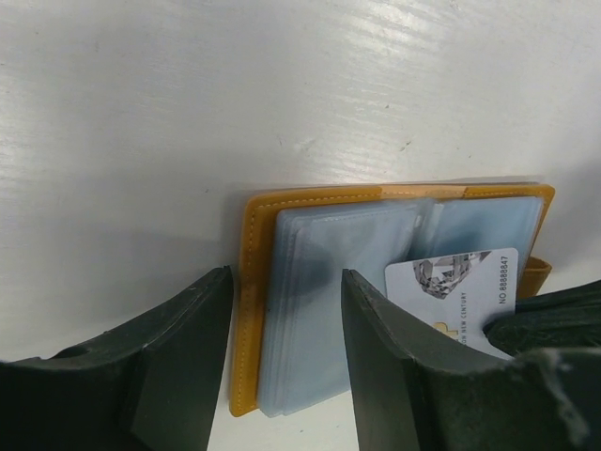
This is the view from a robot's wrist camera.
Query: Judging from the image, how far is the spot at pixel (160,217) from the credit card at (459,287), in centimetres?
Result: The distance is about 12.7 centimetres.
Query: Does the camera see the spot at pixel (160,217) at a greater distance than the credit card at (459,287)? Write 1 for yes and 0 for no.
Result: 0
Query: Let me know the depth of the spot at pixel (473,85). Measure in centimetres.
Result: About 16.2 centimetres.
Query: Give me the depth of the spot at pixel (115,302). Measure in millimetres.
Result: It's 137 millimetres away.
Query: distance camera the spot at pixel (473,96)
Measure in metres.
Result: Depth: 0.164 metres.
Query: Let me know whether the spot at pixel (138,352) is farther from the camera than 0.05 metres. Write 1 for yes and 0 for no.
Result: 1
